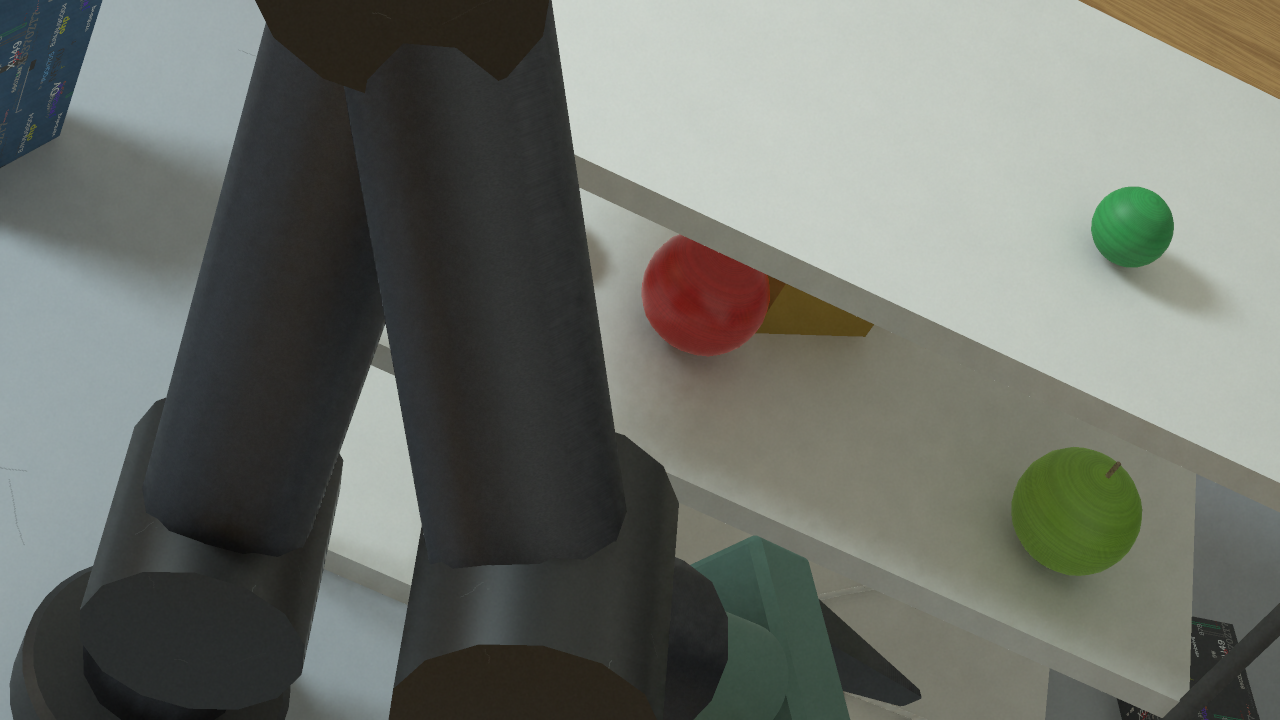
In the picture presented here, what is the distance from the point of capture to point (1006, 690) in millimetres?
1271

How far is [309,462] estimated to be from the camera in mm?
899

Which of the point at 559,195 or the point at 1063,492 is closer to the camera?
the point at 559,195

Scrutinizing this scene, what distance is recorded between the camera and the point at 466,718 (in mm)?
785

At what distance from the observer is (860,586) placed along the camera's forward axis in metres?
1.27

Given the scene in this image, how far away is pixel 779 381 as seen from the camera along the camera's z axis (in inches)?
44.71

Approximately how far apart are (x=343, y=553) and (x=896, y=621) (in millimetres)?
313

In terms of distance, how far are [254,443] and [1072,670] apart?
430mm

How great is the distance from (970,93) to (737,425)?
19.0 centimetres

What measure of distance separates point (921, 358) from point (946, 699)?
0.633 ft

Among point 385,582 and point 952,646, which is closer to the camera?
point 385,582

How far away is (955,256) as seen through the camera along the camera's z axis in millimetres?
1009

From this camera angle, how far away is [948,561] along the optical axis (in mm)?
1102

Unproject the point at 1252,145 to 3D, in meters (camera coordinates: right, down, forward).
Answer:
(0.304, -0.106, 1.161)

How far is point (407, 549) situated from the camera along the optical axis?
117.0 centimetres

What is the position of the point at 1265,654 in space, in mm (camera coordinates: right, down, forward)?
(373, 176, 1396)

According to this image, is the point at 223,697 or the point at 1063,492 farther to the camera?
the point at 1063,492

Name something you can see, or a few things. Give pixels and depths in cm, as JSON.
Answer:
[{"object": "ball", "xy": [1132, 226], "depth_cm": 102.6}]
